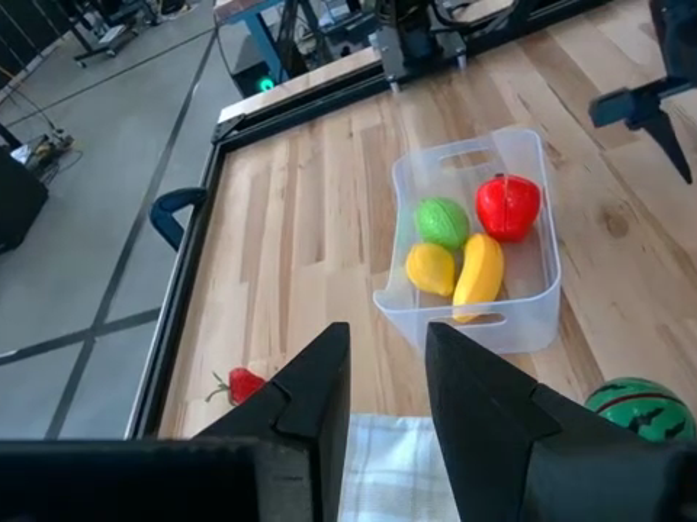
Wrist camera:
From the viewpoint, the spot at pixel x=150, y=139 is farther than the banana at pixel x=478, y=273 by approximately 3.31 m.
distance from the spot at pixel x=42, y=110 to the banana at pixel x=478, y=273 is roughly 6.20 m
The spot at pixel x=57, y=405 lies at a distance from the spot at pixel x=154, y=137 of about 2.33 m.
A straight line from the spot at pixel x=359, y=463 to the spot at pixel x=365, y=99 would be 0.60 m long.
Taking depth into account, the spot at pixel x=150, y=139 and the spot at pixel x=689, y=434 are 4.01 m apart.
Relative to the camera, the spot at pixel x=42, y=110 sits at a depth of 5.22 m.
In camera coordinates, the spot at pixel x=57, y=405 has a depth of 2.05 m.
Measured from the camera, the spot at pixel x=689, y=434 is 0.25 m away.
